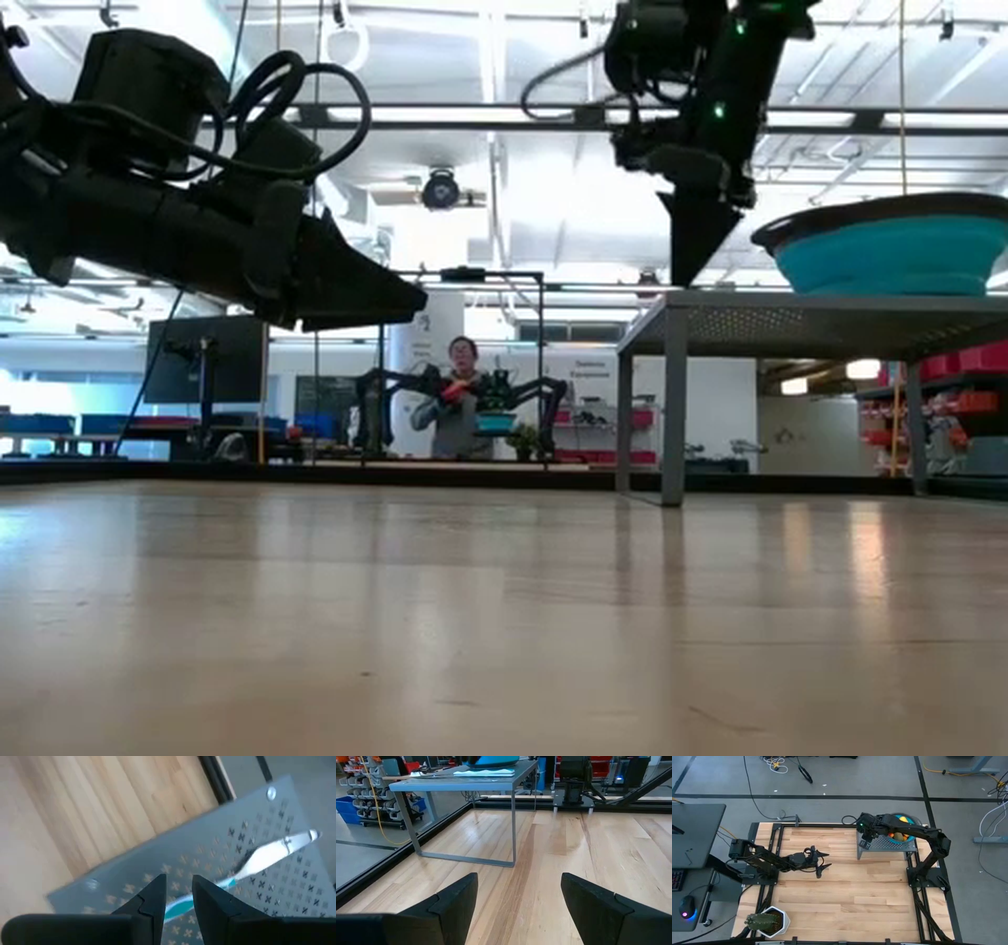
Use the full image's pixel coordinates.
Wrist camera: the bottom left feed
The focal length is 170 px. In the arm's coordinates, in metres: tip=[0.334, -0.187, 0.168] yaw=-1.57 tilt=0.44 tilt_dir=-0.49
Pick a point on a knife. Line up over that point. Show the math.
Knife: pixel (247, 869)
Going straight down, the gripper lands at: (173, 875)
Offset right in the image ≈ 0.066 m
Offset up in the image ≈ 0.004 m
Image right, in the arm's axes = (cos(yaw), sin(yaw)) = (cos(-1.57), sin(-1.57)) = (0.001, -1.000)
Image up, in the arm's axes = (-sin(yaw), cos(yaw)) = (1.000, 0.001)
Move = offset right * image right + offset up * image up = 0.066 * (0.001, -1.000) + 0.004 * (1.000, 0.001) = (0.004, -0.066) m
Goal = tip + move = (0.334, -0.187) + (0.004, -0.066) = (0.338, -0.253) m
Length of the move = sqrt(0.004^2 + (-0.066)^2) = 0.066 m
Lined up before moving (within 0.02 m)? 0.066 >= 0.02, so no
